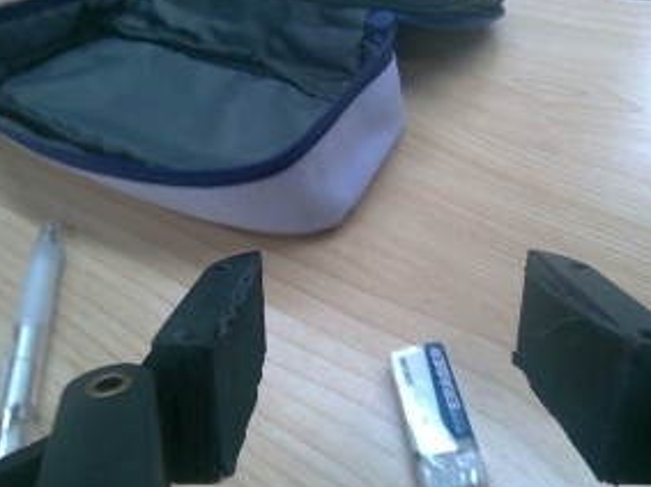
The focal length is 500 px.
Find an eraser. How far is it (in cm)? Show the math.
Location: (452, 474)
Endpoints: (409, 426), (465, 414)
Size in pixels = √((465 − 409)² + (426 − 414)²) = 57 px
True size ≈ 1.6 cm
Depth = focal length × true size ÷ size in pixels = 500 × 1.6 ÷ 57 = 14.0 cm
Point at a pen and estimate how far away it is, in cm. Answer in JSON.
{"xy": [14, 430], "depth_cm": 15.1}
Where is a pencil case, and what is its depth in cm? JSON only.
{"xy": [208, 93], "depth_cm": 25.4}
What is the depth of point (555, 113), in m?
0.236
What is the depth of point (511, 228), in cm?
19.5
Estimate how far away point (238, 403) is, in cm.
8.0
